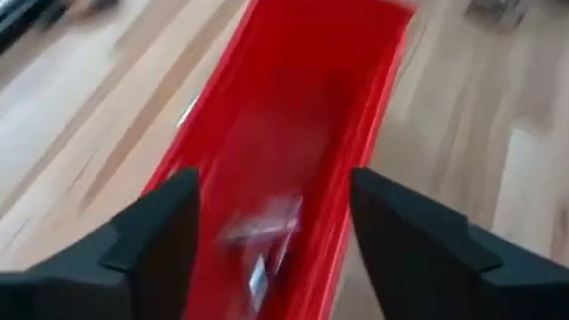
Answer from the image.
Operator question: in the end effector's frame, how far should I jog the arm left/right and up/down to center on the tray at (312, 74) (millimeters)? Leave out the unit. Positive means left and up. (-47, -33)
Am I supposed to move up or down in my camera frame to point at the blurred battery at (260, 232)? down
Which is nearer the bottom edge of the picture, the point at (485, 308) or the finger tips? the point at (485, 308)
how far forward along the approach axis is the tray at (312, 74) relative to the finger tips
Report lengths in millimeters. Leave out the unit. 250
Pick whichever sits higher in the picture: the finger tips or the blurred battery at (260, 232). the finger tips
